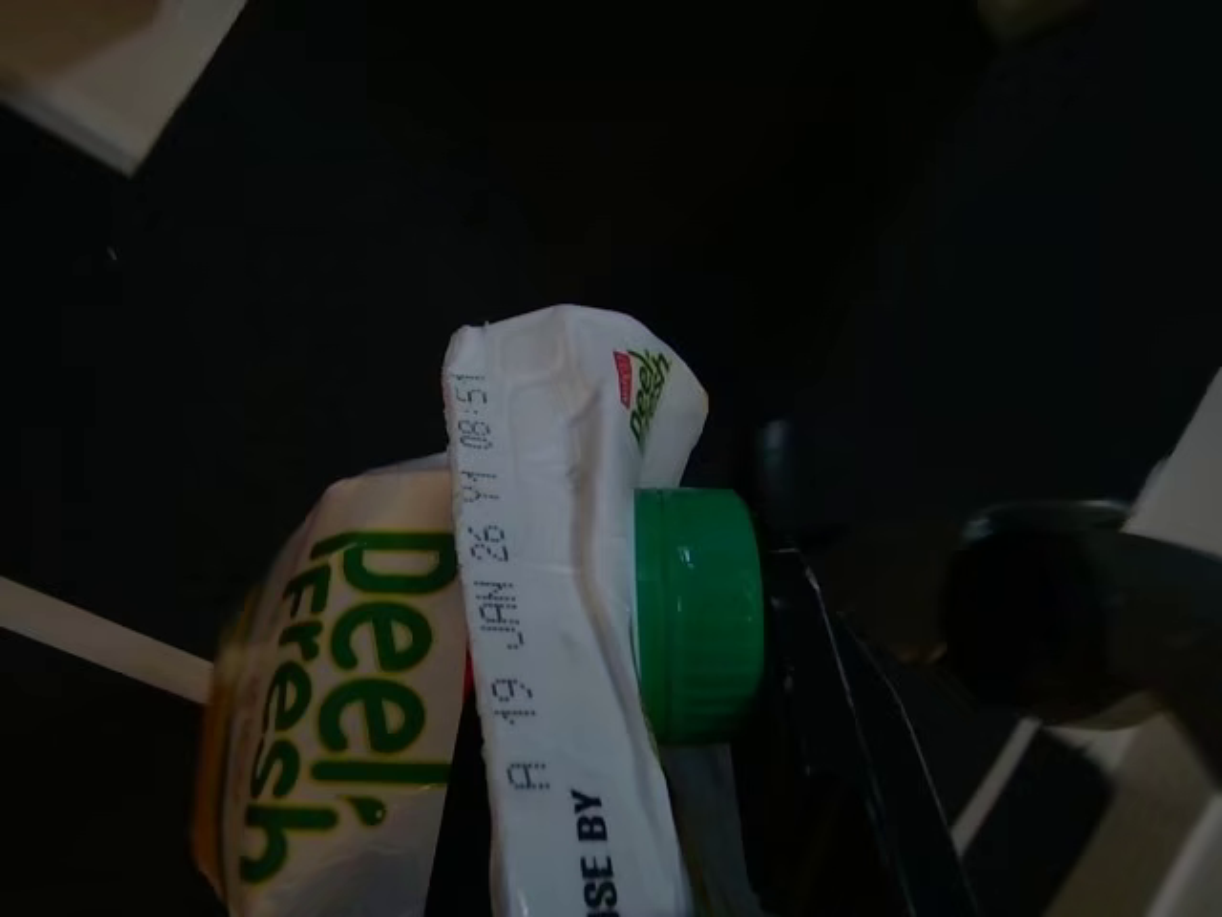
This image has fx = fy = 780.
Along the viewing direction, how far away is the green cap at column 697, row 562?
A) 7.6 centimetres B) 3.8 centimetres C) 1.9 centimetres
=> A
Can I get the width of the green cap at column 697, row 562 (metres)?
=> 0.012 metres.
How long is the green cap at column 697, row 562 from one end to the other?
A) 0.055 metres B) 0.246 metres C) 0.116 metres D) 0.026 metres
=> D
